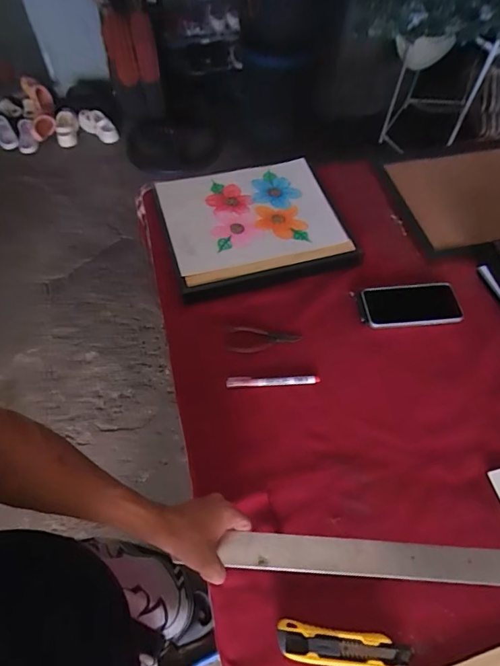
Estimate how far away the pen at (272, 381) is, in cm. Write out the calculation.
Opposite edges: (225, 383), (320, 381)
Physical span across the line of sight ~ 14.2 cm
Apparent span = sqrt((320 - 225)**2 + (383 - 381)**2) = 95 px
Focal length ~ 420 px
Distance = focal length * physical span / apparent span = 420 * 14.2 / 95 = 62.8 cm
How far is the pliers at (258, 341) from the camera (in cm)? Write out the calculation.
Opposite edges: (224, 333), (300, 339)
Physical span across the line of sight ~ 12.0 cm
Apparent span = sqrt((300 - 224)**2 + (339 - 333)**2) = 76 px
Distance = focal length * physical span / apparent span = 420 * 12.0 / 76 = 66.3 cm
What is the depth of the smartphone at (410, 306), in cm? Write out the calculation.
Opposite edges: (361, 310), (458, 302)
Physical span across the line of sight ~ 16.4 cm
Apparent span = sqrt((458 - 361)**2 + (310 - 302)**2) = 97 px
Distance = focal length * physical span / apparent span = 420 * 16.4 / 97 = 71.0 cm
